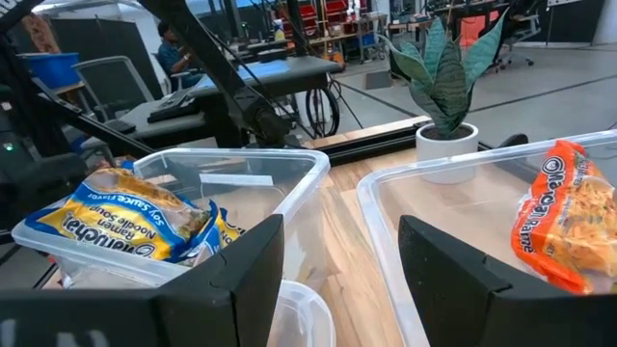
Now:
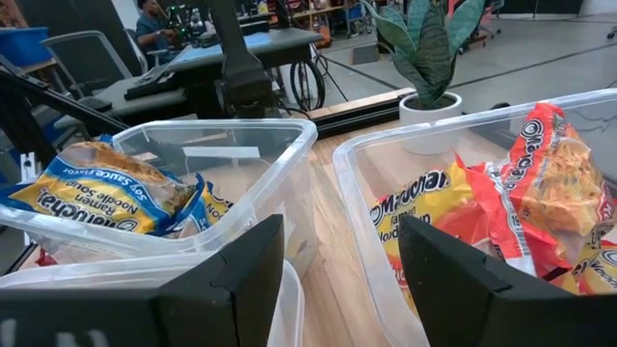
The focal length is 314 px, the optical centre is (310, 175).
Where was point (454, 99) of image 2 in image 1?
[471, 130]
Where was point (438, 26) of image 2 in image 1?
[455, 61]
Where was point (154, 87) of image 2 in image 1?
[176, 111]
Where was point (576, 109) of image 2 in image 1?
[597, 145]
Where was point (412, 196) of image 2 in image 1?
hidden
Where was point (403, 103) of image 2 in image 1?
[419, 133]
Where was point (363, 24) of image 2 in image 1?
[377, 51]
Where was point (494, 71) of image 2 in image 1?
[507, 98]
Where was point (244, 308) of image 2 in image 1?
on the gripper
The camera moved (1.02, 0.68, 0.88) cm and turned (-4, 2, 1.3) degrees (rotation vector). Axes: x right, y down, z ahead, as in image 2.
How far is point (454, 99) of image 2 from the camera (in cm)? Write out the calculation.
In image 1: (471, 130)
Lens distortion: small
Without the rotation = (471, 130) rotated by (4, -2, -1.3) degrees = (458, 105)
Parallax in y = 105 - 99 = 6 px, too small to triangulate
Depth: about 50.2 cm
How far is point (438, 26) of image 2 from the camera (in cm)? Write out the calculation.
In image 1: (455, 61)
Lens distortion: small
Without the rotation = (455, 61) rotated by (4, -2, -1.3) degrees = (443, 34)
Parallax in y = 34 - 26 = 8 px, too small to triangulate
Depth: about 40.2 cm
